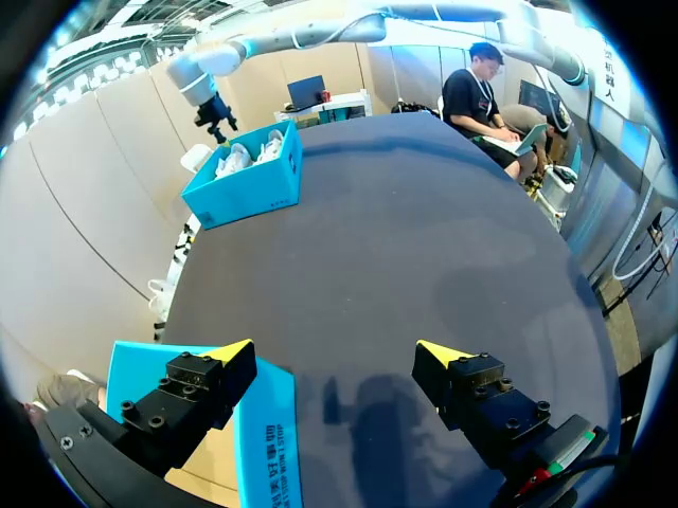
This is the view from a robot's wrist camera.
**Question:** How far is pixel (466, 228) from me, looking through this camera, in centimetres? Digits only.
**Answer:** 41.1

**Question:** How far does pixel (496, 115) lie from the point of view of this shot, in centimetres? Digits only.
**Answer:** 104.4

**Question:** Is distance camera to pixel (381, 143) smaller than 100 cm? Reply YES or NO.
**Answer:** YES

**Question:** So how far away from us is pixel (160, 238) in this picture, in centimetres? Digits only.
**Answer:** 154.1

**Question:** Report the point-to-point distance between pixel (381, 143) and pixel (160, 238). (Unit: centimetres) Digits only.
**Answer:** 193.6

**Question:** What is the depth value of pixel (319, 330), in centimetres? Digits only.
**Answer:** 34.2

